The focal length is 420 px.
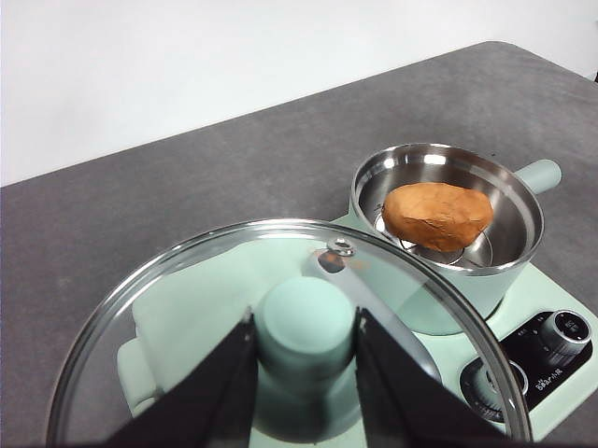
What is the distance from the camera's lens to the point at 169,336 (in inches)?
6.45

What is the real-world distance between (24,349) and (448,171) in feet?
1.437

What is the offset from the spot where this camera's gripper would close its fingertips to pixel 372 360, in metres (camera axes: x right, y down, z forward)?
(0.013, -0.001, -0.033)

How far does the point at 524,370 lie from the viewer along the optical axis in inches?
13.35

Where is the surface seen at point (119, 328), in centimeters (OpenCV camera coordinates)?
(-6.9, 3.8, 15.7)

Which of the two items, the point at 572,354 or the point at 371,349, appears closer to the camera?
the point at 371,349

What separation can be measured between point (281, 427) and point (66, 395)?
0.239ft

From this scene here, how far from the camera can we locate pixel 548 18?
3.293 ft

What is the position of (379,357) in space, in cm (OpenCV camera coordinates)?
(1.6, 2.9, 9.1)

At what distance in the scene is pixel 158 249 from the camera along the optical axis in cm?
48.8

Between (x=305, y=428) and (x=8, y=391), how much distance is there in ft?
1.220

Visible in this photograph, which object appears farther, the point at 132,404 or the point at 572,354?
the point at 572,354

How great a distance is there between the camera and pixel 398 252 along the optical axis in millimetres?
191

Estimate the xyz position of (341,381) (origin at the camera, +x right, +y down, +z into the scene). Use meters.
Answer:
(0.010, 0.043, 0.117)

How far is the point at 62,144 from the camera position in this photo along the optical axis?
22.17 inches

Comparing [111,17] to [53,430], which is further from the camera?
[111,17]

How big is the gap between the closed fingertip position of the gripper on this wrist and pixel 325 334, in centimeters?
1.3

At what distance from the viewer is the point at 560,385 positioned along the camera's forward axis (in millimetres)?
333

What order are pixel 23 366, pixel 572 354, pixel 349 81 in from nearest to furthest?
pixel 572 354 < pixel 23 366 < pixel 349 81

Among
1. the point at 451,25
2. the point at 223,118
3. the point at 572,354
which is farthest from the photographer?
the point at 451,25

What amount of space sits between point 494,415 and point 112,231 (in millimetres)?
438

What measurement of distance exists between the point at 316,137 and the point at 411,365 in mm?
590

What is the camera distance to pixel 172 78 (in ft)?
1.939

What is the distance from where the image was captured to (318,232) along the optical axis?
0.204m

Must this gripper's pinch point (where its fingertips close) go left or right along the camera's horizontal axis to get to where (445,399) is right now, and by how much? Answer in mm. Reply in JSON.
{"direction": "right", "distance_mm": 24}

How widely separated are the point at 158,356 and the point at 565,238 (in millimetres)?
529

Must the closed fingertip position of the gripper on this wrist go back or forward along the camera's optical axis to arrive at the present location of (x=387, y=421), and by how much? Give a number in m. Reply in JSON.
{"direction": "back", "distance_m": 0.044}
